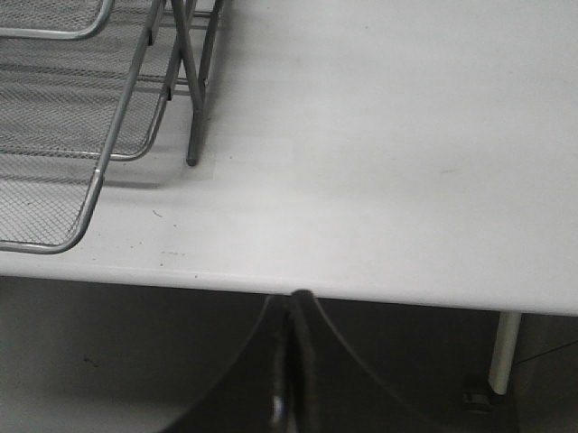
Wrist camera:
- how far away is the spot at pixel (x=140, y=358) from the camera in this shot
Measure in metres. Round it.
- The spot at pixel (x=140, y=358) sits about 1.02 metres away.
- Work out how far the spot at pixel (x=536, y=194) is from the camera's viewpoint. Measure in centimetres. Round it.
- Estimated at 41 centimetres.
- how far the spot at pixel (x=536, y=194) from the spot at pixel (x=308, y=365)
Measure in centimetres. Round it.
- Around 40 centimetres, point to point.
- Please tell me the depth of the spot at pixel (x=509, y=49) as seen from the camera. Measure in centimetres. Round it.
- Maybe 50 centimetres.
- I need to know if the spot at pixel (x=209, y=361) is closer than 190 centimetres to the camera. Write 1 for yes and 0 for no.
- 1
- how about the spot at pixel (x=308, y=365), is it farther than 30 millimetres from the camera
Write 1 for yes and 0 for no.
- 1
